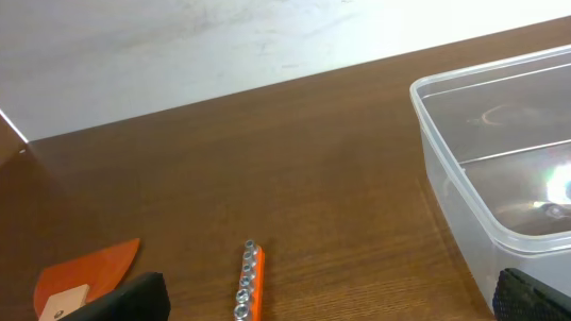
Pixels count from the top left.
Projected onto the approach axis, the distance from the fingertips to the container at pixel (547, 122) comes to 24.0 centimetres.
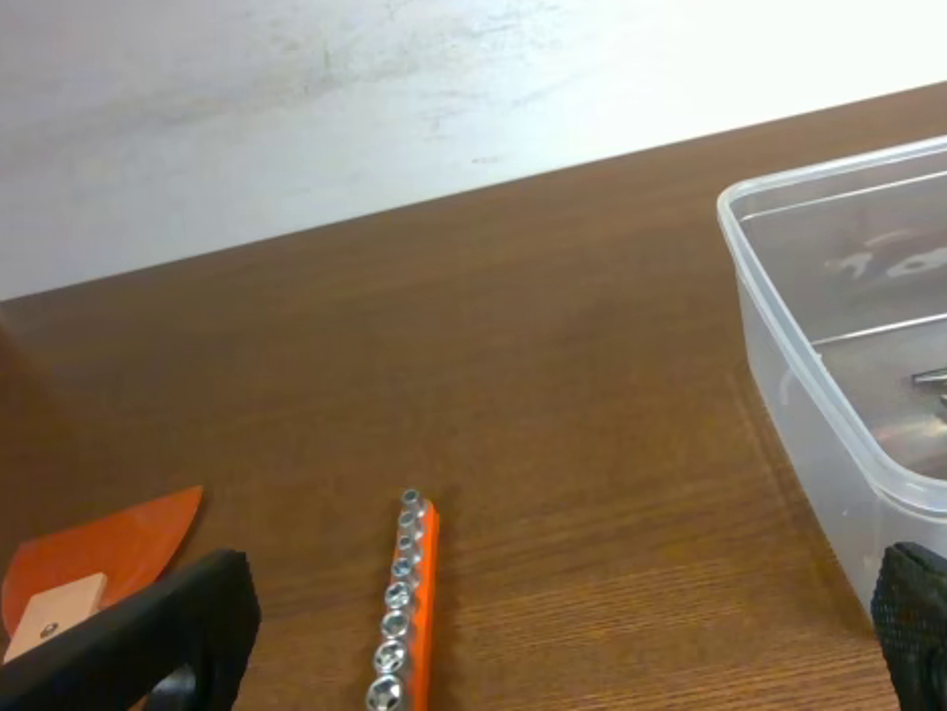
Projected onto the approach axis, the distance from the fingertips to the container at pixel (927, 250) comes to 23.8 centimetres.
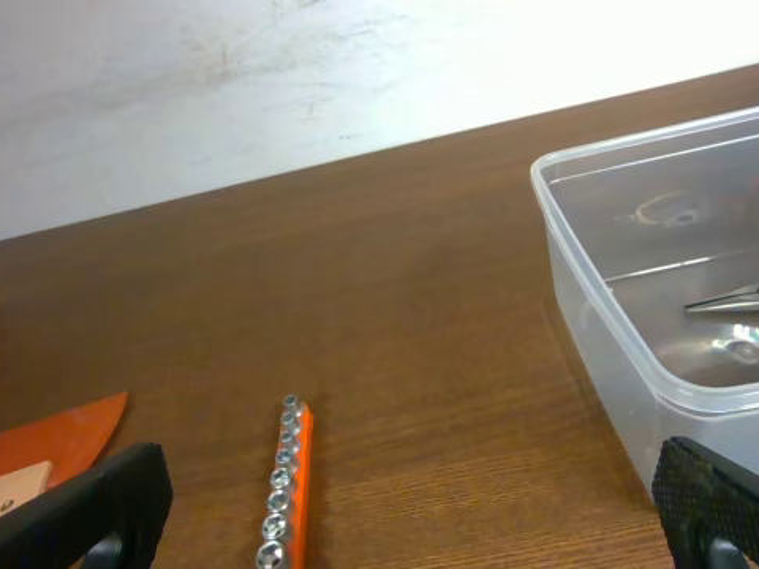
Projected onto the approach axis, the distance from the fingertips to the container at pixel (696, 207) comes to 23.7 centimetres.
